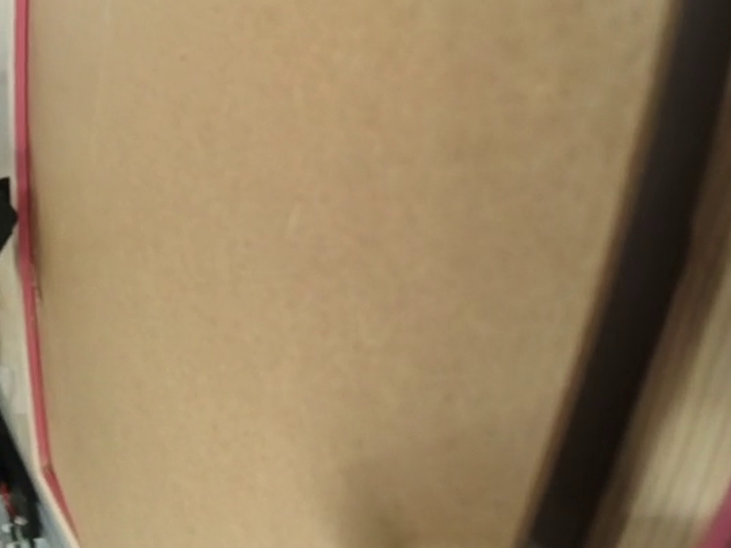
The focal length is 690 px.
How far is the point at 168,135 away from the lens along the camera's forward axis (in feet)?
0.60

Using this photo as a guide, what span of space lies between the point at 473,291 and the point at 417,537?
0.05 meters

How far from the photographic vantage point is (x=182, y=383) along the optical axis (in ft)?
0.66

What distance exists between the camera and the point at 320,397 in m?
0.14

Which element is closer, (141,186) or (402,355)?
(402,355)

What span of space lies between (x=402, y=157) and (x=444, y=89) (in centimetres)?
1.4

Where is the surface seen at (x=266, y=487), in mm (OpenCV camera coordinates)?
(-25, 53, 167)

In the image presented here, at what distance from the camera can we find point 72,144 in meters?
0.25

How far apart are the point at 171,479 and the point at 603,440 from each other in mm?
169

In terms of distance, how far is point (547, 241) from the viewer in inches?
3.69

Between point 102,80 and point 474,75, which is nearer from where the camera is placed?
point 474,75

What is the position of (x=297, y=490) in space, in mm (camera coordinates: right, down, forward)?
(-15, 49, 153)

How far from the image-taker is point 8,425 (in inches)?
21.67

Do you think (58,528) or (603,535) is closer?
(603,535)

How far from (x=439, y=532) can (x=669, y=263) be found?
64mm

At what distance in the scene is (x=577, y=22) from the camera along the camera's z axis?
8.4 cm

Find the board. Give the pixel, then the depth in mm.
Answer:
[312, 244], 137 mm

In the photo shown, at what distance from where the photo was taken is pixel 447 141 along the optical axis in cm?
10.4
